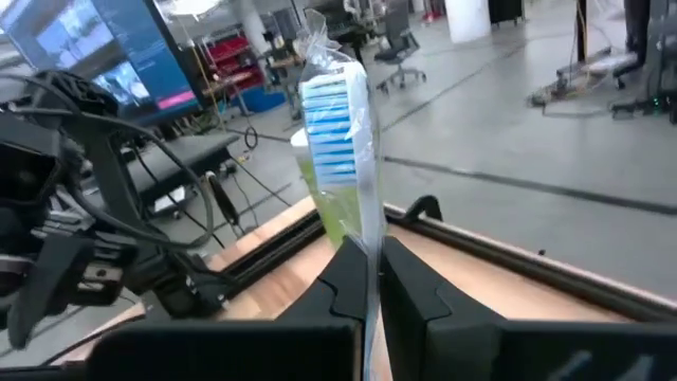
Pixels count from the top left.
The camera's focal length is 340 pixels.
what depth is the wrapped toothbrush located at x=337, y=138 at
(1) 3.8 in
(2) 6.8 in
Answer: (1) 3.8 in
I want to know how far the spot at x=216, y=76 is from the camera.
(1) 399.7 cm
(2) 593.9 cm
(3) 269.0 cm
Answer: (2) 593.9 cm
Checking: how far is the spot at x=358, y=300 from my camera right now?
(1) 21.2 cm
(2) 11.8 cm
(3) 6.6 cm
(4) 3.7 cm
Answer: (3) 6.6 cm
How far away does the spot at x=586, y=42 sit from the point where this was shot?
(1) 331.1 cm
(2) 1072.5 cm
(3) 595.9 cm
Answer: (1) 331.1 cm
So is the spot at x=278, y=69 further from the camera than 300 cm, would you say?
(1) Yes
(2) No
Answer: (1) Yes
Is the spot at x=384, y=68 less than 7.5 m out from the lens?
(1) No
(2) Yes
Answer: (2) Yes
